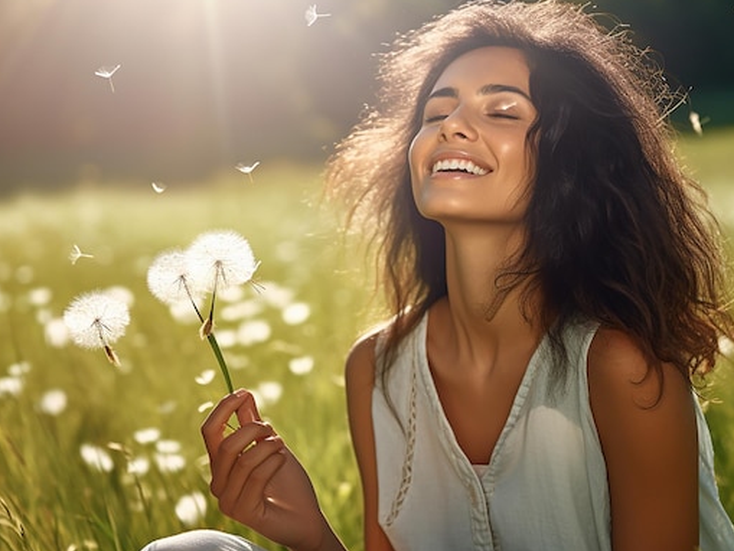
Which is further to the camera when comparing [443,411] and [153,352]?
[153,352]

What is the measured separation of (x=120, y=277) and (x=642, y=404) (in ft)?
14.9

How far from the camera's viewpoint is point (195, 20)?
83.7 feet

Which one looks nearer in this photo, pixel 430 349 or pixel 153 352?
pixel 430 349

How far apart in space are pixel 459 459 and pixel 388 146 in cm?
80

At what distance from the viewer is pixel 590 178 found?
88.1 inches

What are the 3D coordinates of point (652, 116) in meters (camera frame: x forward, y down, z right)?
(2.34, -0.33, 0.58)

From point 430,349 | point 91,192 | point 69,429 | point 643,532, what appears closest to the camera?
point 643,532

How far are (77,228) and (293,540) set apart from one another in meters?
6.69

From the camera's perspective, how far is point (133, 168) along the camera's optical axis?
22804 mm

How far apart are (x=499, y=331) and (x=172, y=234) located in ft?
20.7

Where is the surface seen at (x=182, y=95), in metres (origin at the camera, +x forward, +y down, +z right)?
(27.18, -4.22, -4.34)

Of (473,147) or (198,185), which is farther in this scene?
(198,185)

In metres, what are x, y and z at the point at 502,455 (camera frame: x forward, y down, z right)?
(2.16, 0.34, 0.25)

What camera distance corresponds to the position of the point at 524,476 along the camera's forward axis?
214 cm

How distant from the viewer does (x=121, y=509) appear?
2.60m

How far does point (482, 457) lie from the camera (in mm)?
2236

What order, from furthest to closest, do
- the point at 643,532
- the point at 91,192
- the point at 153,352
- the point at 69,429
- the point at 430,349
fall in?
the point at 91,192 → the point at 153,352 → the point at 69,429 → the point at 430,349 → the point at 643,532

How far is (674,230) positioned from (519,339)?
0.37 meters

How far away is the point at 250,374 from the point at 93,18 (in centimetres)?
2195

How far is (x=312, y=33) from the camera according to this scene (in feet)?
89.6

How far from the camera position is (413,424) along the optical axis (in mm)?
2353

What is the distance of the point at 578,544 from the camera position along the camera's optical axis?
6.93 ft
